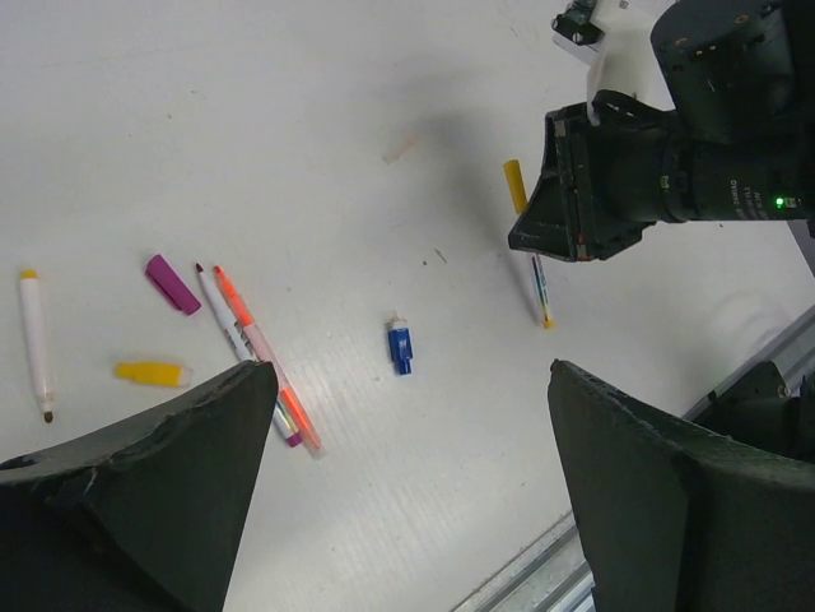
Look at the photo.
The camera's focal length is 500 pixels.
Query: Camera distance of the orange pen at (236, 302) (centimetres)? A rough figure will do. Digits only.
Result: 33
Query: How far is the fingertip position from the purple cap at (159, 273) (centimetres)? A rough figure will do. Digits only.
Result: 23
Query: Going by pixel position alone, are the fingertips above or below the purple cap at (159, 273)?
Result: below
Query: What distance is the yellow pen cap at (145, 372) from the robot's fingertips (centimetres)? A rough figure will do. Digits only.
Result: 21
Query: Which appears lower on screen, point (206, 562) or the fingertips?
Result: point (206, 562)
